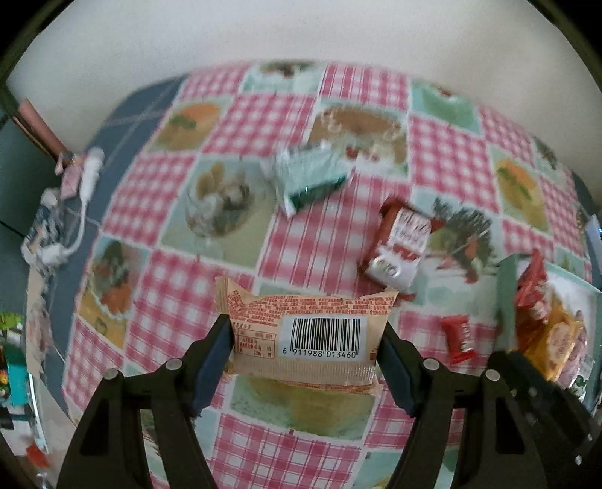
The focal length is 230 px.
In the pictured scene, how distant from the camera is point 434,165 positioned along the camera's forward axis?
0.214 meters

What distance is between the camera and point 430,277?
7.09 inches

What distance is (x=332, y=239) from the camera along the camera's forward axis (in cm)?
19.8

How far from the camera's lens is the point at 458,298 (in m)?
0.171

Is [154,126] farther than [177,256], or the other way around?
[154,126]

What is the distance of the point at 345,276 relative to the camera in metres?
0.187

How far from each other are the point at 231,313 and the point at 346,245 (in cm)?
12.0

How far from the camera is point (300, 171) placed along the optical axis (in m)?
0.192

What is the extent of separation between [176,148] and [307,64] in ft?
0.762

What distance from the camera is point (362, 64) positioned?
25.9cm

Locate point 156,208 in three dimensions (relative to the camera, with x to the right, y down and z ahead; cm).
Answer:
(-16.7, -5.9, 22.8)

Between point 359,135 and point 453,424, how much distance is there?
1.042 feet

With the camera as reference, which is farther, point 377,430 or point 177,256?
point 177,256

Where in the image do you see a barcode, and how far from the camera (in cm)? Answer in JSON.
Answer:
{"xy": [305, 335], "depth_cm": 9.9}

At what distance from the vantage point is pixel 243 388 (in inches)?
6.50

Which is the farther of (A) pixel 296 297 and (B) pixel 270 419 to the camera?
(B) pixel 270 419

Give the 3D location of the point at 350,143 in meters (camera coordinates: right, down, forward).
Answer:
(0.056, -0.127, 0.230)

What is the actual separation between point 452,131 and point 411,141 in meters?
0.078
